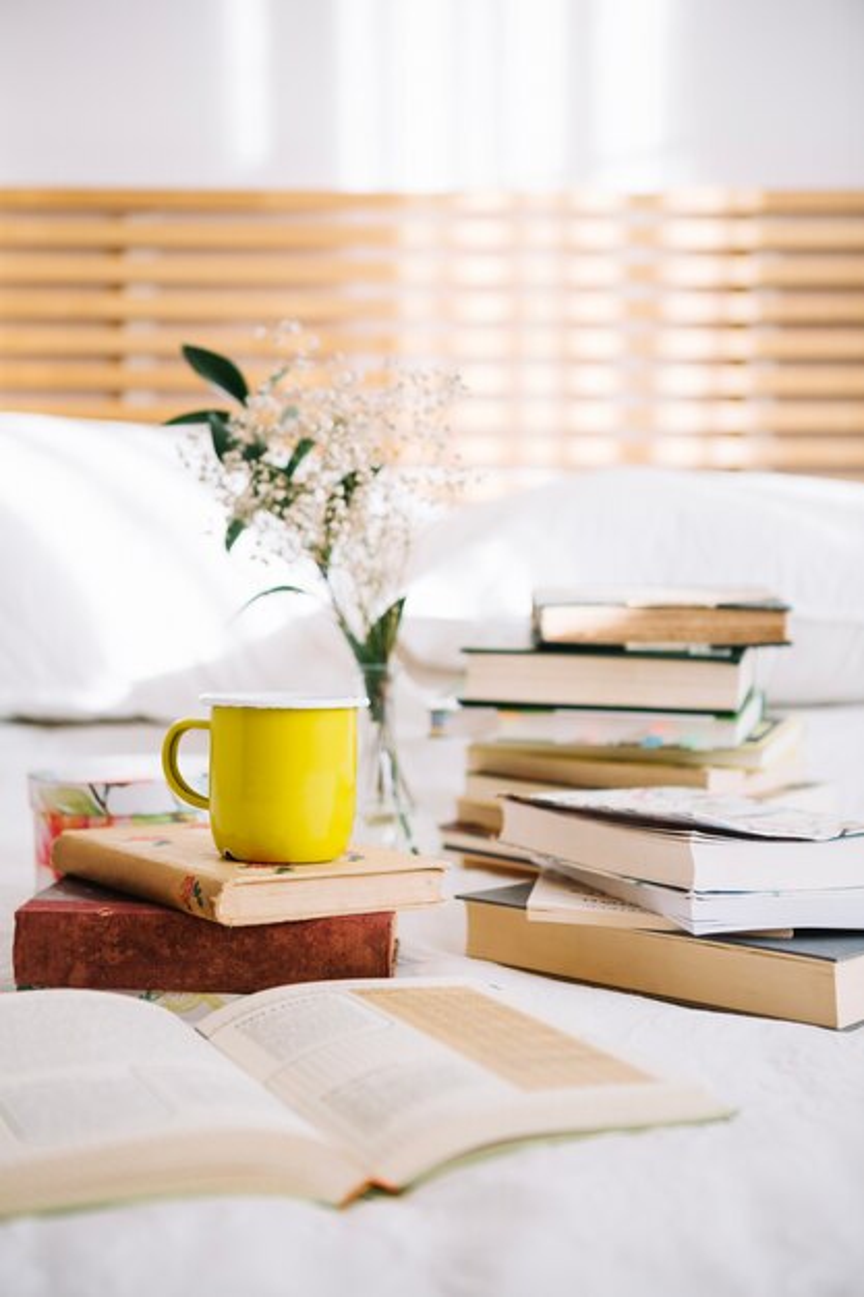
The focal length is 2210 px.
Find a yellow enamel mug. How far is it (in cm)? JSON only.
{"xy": [274, 775], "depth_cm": 109.9}
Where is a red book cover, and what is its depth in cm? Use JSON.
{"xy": [183, 945], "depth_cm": 106.4}
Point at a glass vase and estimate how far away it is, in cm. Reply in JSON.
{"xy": [382, 769], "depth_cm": 141.2}
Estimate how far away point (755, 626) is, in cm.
142.1
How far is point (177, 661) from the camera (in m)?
1.820
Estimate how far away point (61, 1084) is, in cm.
86.8
